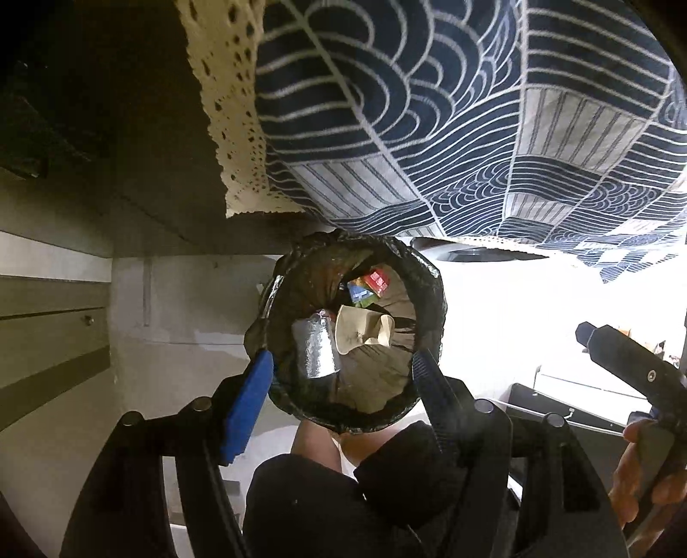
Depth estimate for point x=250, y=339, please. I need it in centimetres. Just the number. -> 27.0
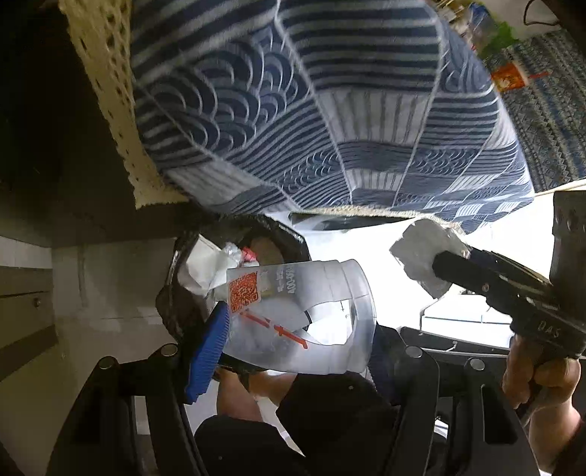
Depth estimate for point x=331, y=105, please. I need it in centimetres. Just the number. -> 13.5
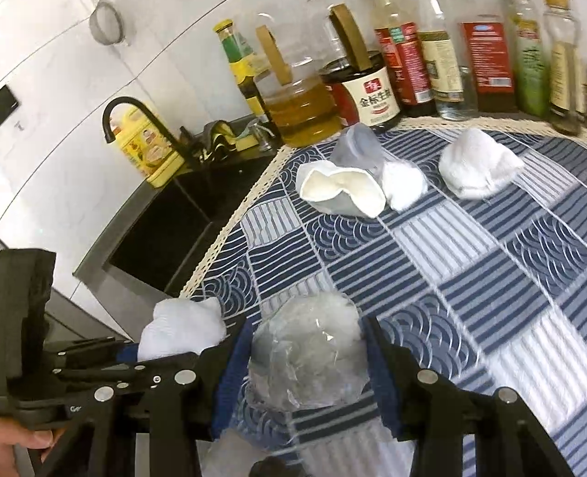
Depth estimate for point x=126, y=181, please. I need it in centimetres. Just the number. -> 71.2
